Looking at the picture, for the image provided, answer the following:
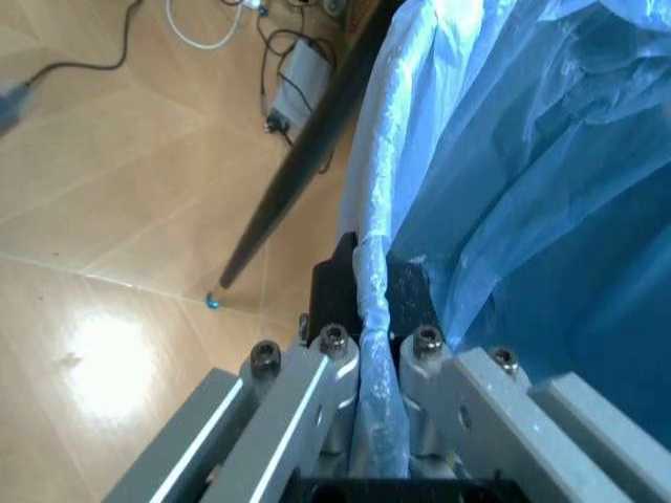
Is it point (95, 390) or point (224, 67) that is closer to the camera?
point (95, 390)

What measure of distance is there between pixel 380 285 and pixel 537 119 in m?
0.152

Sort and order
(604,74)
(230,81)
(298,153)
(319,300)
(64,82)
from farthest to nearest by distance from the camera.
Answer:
(230,81) > (64,82) > (298,153) > (604,74) > (319,300)

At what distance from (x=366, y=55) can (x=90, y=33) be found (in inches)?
33.57

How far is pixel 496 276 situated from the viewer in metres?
0.250

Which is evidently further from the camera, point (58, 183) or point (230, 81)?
point (230, 81)

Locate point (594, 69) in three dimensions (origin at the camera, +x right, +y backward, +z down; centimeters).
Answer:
(13.5, -17.6, -7.3)

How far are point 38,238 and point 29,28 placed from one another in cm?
39.1

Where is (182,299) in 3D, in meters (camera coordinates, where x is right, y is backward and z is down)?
(-0.355, -0.798, 0.077)

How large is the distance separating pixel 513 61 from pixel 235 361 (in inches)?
30.20

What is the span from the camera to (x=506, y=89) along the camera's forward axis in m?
0.187

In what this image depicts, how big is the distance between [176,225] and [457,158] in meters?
0.777

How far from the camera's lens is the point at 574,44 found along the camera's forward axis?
0.172 metres

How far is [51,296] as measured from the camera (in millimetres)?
685

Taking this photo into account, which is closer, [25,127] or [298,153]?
[298,153]

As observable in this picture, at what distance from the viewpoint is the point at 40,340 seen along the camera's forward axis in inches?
25.95

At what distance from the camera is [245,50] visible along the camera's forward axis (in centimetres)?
106.1

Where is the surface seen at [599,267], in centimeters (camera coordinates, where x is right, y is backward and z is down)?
(16.6, -21.2, 0.6)

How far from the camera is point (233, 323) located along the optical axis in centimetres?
83.8

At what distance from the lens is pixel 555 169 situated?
0.205 m

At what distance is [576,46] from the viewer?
6.82 inches

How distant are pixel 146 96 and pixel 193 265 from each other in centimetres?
36.1

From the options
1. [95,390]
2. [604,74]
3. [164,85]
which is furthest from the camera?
[164,85]
